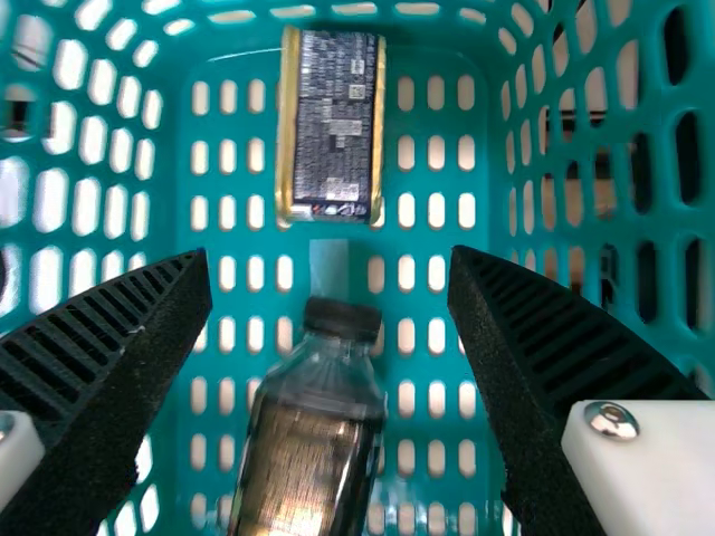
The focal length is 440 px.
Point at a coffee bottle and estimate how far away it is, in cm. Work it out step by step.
Location: (313, 434)
Endpoints: (252, 411), (381, 438)
Apparent size = √((381 - 252)² + (438 - 411)²) = 132 px
Physical size ≈ 6.2 cm
Depth = focal length × physical size / apparent size = 440 × 6.2 / 132 = 20.7 cm
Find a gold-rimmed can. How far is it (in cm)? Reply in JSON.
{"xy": [333, 123], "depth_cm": 21.9}
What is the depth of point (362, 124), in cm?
21.8
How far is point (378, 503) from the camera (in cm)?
26.2
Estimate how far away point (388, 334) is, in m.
0.259
